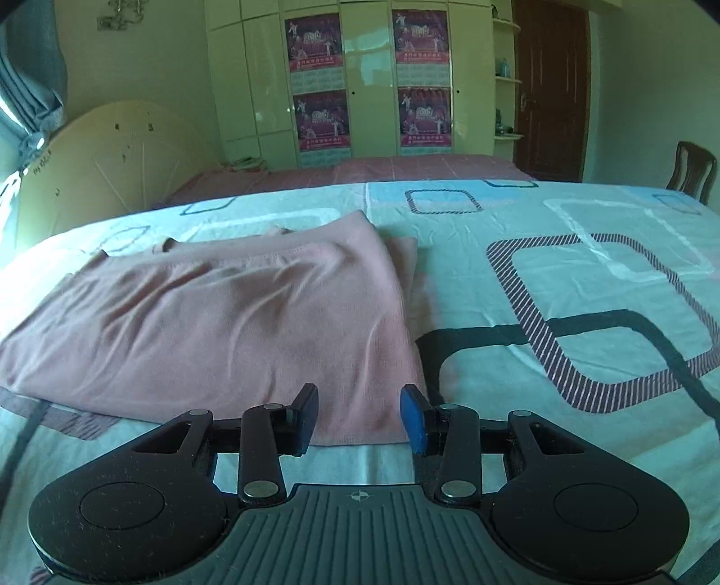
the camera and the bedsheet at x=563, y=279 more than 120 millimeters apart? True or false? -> true
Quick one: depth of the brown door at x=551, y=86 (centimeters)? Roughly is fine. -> 223
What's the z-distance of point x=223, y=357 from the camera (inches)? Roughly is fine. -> 9
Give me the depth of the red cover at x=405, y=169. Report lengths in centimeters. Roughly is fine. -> 156
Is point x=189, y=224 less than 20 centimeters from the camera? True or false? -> false
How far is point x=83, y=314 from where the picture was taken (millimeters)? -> 302
